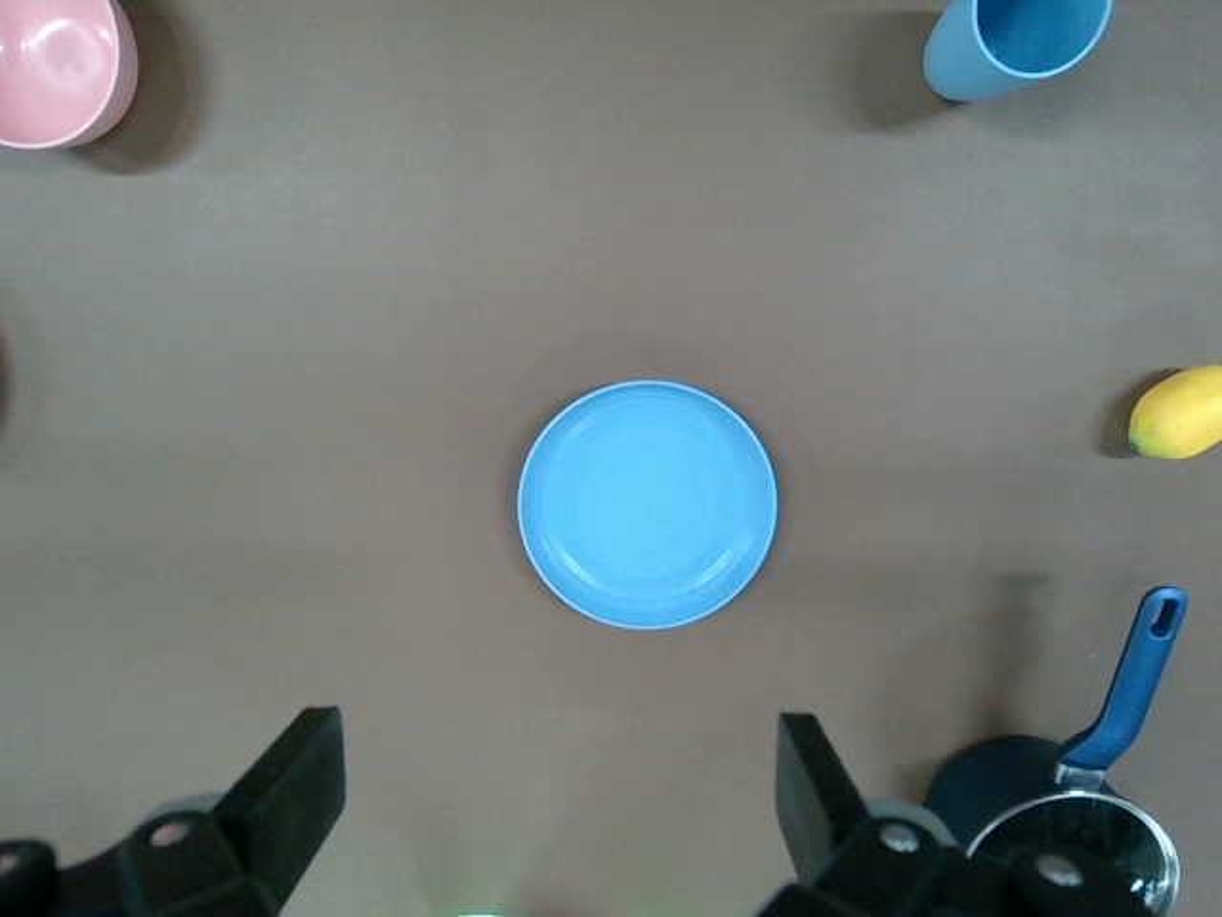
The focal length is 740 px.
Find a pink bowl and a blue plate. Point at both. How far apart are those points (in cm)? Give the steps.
Pink bowl: at (65, 48), depth ≈ 51.9 cm
Blue plate: at (646, 495), depth ≈ 58.3 cm
Gap across the image ≈ 52.2 cm
Depth gap = 58.3 - 51.9 = 6.4 cm
Total distance = √(gap across the image² + depth gap²) = √(52.2² + 6.4²) = 52.6 cm
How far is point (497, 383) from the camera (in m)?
0.574
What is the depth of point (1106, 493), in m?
0.590
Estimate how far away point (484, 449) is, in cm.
58.5
